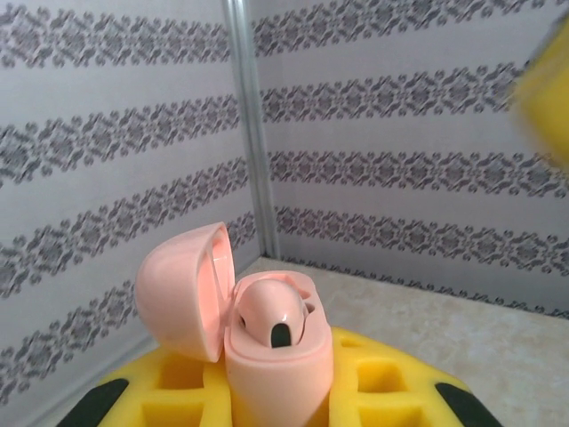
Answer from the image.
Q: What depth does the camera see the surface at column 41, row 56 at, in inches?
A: Close to 17.6 in.
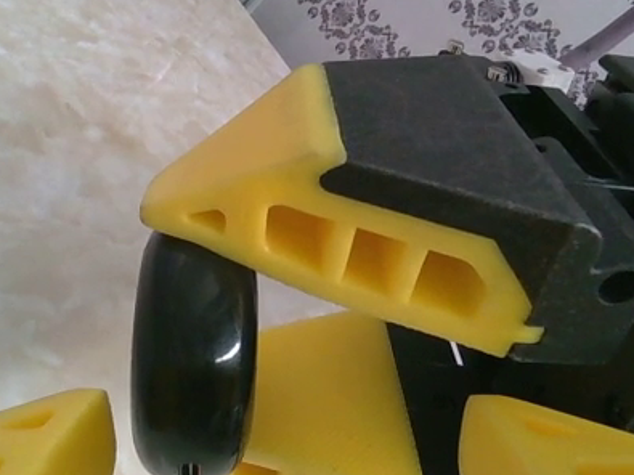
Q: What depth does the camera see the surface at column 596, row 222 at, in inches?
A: Close to 3.5 in.
